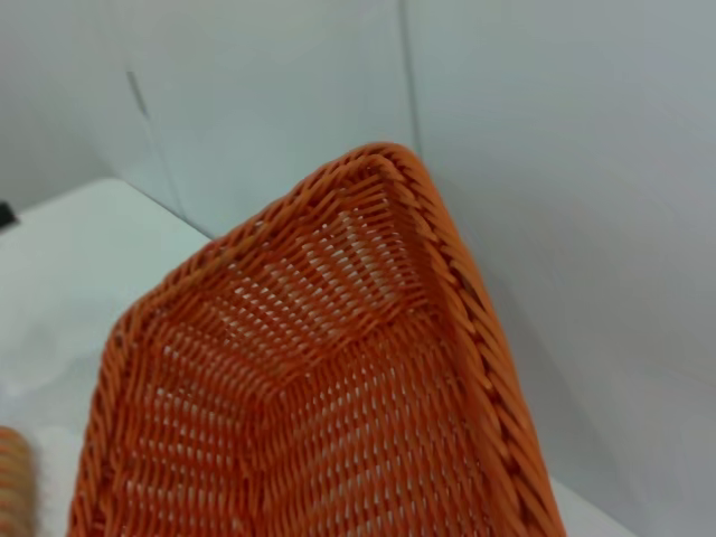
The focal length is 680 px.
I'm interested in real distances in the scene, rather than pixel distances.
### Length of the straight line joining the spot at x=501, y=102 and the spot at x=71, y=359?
472 mm

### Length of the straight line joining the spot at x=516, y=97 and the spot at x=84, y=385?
449 mm

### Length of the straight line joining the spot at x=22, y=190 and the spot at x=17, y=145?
104 mm

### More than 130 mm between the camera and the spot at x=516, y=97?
yep

